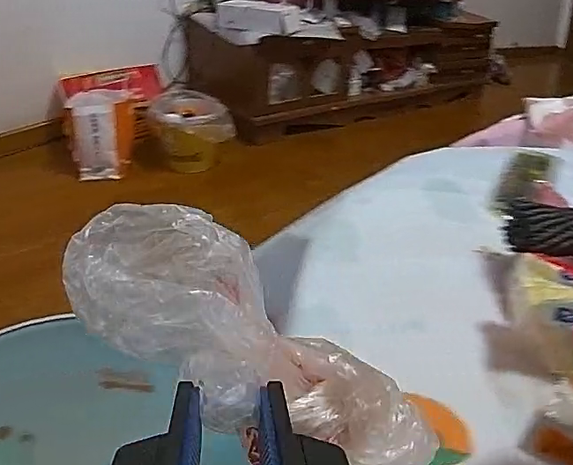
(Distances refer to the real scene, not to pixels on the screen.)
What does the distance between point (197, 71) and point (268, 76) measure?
1.235 ft

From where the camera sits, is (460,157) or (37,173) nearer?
(460,157)

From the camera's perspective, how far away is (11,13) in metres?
1.612

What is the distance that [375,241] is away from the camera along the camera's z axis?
1.239 ft

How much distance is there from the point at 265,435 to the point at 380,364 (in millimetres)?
191

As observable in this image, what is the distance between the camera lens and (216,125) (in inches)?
66.64

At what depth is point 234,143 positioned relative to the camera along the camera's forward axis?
195.6cm

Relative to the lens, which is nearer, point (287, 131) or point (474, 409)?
point (474, 409)

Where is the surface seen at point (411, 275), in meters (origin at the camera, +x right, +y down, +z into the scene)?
(0.082, 0.027, 0.349)

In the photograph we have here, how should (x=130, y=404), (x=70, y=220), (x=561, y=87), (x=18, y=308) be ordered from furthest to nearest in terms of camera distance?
(x=561, y=87), (x=70, y=220), (x=18, y=308), (x=130, y=404)

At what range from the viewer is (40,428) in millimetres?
327

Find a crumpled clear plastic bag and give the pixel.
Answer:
(166, 284)

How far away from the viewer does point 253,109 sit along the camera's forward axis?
1883mm

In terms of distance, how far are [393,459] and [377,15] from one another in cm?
226.9

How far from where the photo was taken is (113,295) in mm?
121

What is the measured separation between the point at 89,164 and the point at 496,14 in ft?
9.492

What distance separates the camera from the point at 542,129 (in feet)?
3.360

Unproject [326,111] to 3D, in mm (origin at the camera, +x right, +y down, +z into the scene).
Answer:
(158, -465, 2056)
